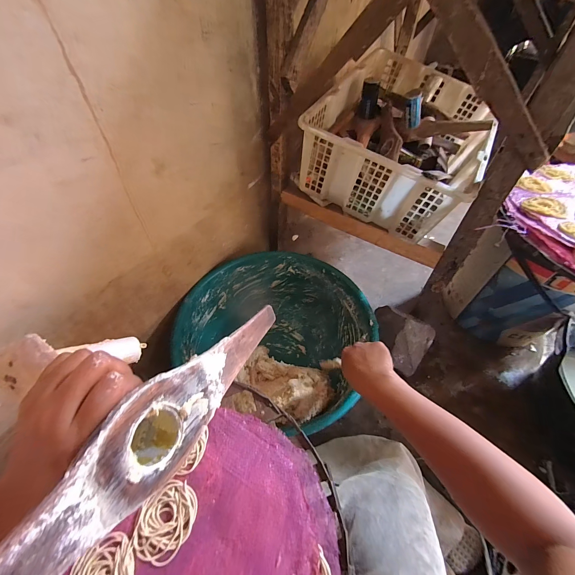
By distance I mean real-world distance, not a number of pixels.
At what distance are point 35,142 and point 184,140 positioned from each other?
0.221 metres

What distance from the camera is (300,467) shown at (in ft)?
1.197

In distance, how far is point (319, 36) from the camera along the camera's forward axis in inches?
29.98

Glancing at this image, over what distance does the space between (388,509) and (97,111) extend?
0.688 metres

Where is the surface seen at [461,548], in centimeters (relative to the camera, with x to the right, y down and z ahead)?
(29.9, 44.7, 48.1)

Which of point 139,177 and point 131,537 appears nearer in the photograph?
point 131,537

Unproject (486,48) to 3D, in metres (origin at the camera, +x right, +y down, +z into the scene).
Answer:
(0.268, -0.321, 0.376)

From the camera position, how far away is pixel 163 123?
17.57 inches

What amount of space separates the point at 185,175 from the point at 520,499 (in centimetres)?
63.8

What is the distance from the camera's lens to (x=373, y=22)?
417mm

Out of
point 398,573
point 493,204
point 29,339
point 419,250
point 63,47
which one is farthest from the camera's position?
point 419,250

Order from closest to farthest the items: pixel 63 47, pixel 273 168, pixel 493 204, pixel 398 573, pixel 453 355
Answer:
pixel 63 47
pixel 398 573
pixel 493 204
pixel 273 168
pixel 453 355

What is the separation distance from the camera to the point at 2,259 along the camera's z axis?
0.338m

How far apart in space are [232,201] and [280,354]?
411 millimetres

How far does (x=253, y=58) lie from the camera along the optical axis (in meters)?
0.553

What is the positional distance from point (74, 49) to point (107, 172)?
0.136m

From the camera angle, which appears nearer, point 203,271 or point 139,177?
point 139,177

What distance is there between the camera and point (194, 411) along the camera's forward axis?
0.211 metres

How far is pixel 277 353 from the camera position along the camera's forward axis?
751 millimetres

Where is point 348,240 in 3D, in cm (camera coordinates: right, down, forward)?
(23.4, -18.0, 107.4)

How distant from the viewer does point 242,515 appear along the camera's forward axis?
12.93 inches

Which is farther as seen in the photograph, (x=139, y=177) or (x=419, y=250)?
(x=419, y=250)

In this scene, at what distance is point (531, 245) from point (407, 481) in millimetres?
436
